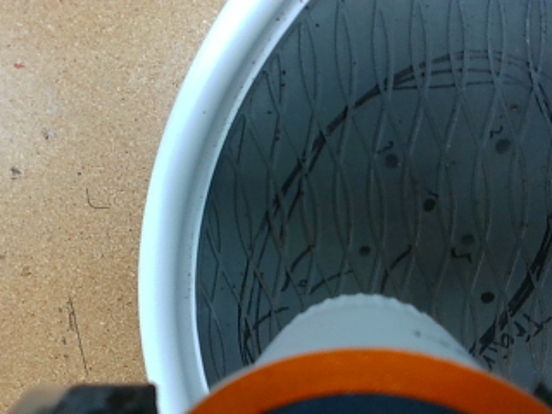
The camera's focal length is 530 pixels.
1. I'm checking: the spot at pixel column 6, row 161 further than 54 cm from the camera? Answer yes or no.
No
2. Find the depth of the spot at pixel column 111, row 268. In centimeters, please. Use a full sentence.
Measured from the camera, the spot at pixel column 111, row 268 is 36.2 cm away.
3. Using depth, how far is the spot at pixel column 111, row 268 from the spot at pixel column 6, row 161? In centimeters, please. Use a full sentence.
Measured in 3D, the distance from the spot at pixel column 111, row 268 to the spot at pixel column 6, row 161 is 9.8 cm.
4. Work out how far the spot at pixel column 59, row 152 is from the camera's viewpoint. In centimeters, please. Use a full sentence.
The spot at pixel column 59, row 152 sits 34.6 cm from the camera.
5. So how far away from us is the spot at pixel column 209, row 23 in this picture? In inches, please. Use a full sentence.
Measured from the camera, the spot at pixel column 209, row 23 is 12.4 in away.
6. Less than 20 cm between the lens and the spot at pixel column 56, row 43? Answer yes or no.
No
